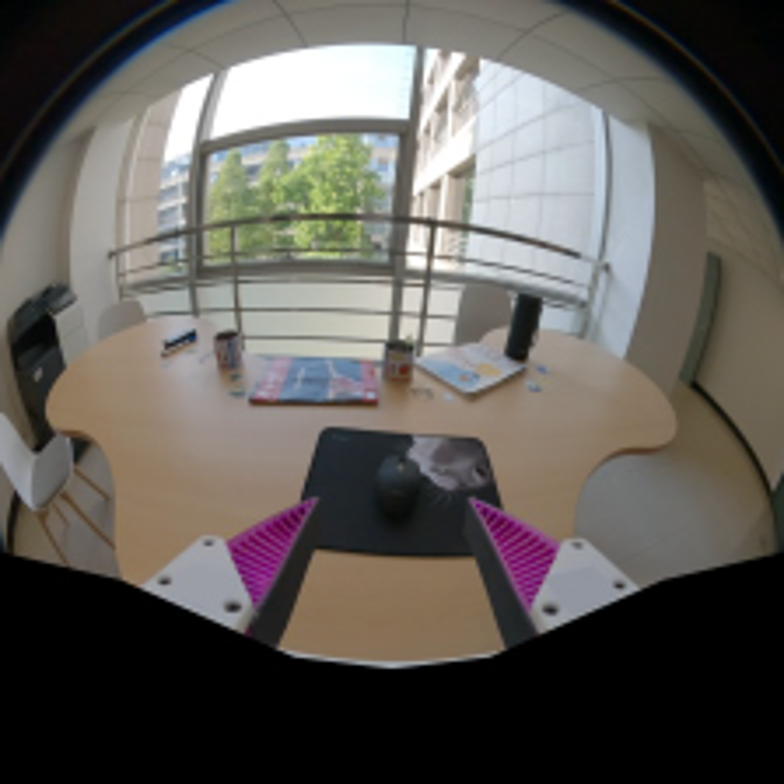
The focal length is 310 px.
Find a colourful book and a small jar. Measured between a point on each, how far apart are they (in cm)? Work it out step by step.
Colourful book: at (313, 379), depth ≈ 68.6 cm
Small jar: at (400, 358), depth ≈ 68.4 cm
Difference across the image ≈ 20.5 cm
Depth difference = 68.6 − 68.4 = 0.2 cm
Distance = √(difference across the image² + depth difference²) = √(20.5² + 0.2²) = 20.5 cm
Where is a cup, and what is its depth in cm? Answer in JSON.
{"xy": [229, 355], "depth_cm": 68.9}
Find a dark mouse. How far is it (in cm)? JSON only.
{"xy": [400, 495], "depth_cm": 39.5}
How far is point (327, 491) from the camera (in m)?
0.425
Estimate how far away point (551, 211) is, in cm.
234.0
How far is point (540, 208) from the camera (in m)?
2.518
